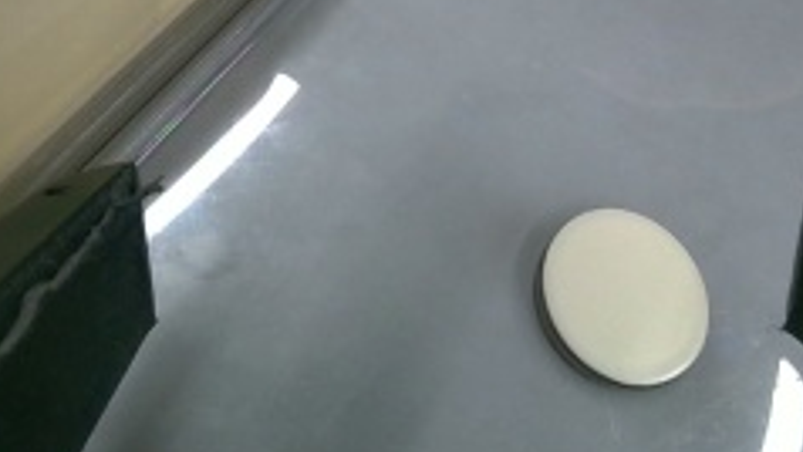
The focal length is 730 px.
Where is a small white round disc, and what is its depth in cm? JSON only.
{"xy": [625, 291], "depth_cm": 14.3}
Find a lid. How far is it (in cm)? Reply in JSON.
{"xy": [561, 21], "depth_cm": 17.6}
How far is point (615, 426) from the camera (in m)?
0.14
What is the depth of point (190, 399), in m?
0.12
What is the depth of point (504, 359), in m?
0.14
